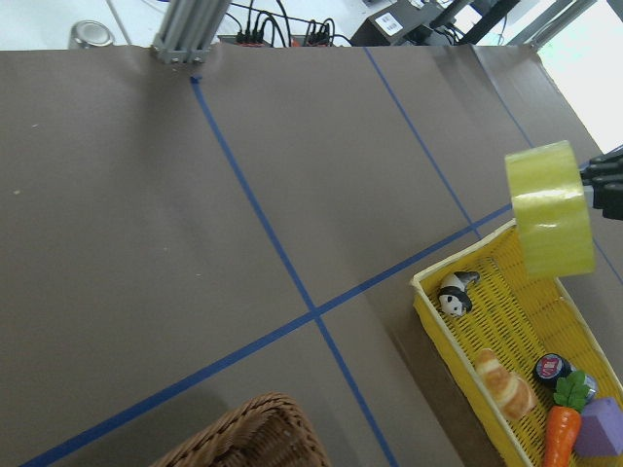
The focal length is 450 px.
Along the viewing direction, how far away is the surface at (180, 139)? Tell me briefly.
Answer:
It's 54.9 cm away.
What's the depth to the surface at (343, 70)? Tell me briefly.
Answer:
Estimated at 79.9 cm.
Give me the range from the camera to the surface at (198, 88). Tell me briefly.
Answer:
59.9 cm from the camera.
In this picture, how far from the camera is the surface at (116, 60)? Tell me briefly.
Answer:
I'd say 54.7 cm.
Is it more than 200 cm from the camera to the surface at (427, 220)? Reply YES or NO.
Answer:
NO
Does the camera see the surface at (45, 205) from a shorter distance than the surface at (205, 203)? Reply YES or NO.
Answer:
YES
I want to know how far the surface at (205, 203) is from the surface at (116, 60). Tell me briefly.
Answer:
Looks like 20.9 cm.
